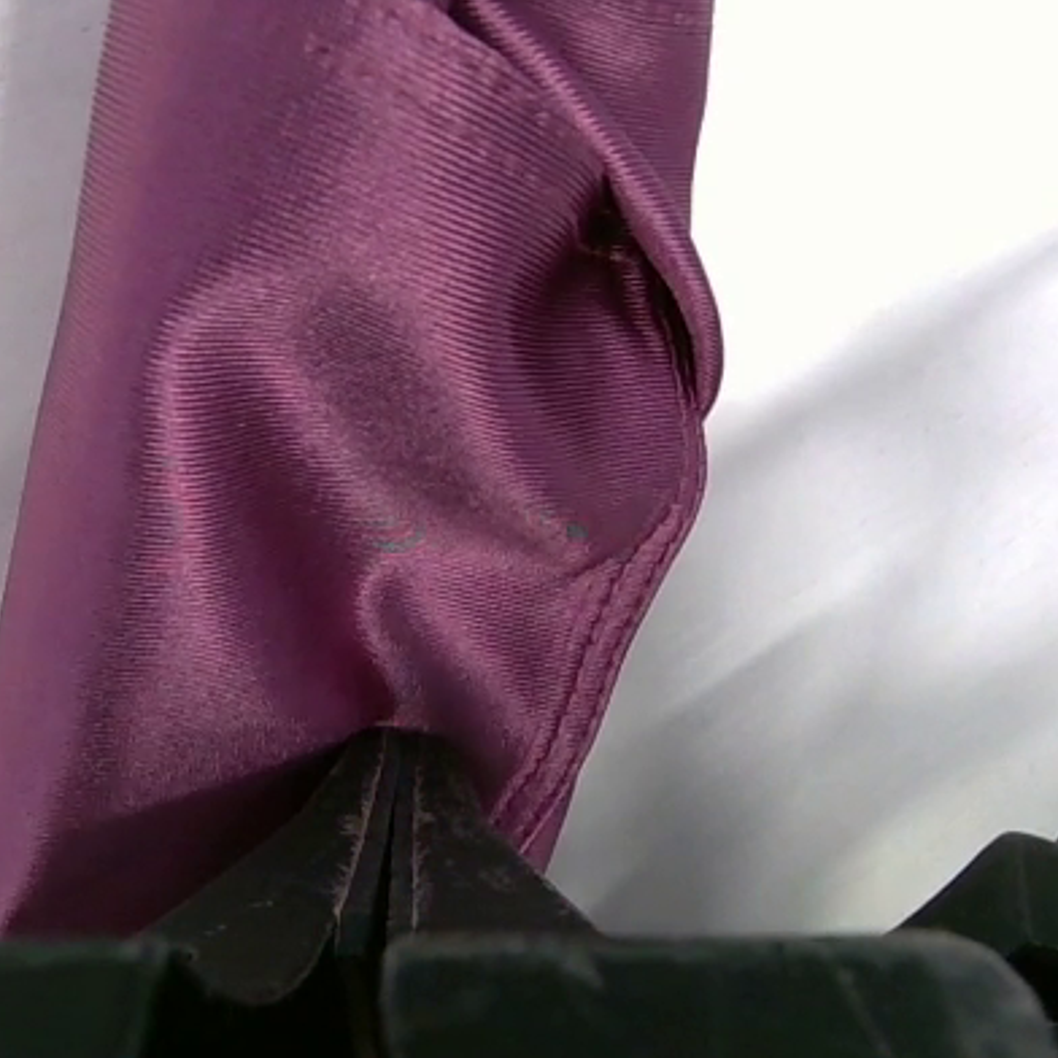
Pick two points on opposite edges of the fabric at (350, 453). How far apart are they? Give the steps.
Physical span ≈ 9.0 cm
Endpoints: (43, 404), (695, 510)
Span in the image = √((695 - 43)² + (510 - 404)²) = 661 px
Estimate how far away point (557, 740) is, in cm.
15.5
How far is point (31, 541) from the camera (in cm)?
12.2
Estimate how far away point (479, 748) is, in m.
0.149
